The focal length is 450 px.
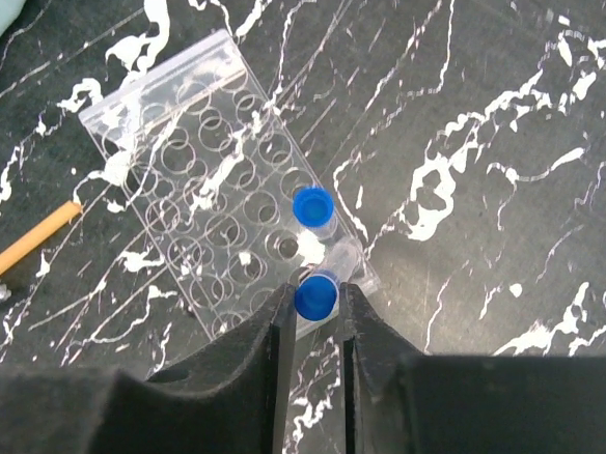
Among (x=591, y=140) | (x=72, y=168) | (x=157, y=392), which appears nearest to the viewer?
(x=157, y=392)

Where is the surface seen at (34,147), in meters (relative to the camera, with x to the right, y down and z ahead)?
(-0.137, -0.041, 0.242)

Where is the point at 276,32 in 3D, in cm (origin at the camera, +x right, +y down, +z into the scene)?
(-1.3, -10.0, 23.6)

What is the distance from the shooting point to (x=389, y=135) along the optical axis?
22.7cm

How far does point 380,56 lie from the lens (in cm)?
23.1

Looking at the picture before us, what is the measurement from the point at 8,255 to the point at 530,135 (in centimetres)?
26.7

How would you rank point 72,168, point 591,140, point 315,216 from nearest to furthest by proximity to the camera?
point 315,216 → point 591,140 → point 72,168

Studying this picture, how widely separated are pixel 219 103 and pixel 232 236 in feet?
0.22

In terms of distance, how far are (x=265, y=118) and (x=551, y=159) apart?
14.7 cm

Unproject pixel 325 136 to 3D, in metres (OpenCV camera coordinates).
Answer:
(0.012, -0.046, 0.230)

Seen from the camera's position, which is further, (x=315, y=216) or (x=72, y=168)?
(x=72, y=168)

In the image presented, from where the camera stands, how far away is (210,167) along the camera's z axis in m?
0.23

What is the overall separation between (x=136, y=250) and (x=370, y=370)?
0.610ft

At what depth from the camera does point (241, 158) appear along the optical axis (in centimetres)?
23.0

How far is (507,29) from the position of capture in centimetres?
22.6

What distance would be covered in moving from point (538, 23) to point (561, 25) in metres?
0.01

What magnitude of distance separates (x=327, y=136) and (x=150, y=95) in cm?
9.2

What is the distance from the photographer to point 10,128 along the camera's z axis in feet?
0.80

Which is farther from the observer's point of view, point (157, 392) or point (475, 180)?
point (475, 180)

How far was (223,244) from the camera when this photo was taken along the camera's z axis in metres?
0.23

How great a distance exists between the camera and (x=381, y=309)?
22.1 cm

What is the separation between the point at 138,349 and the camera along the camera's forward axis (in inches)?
9.03

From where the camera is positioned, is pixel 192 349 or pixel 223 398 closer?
pixel 223 398
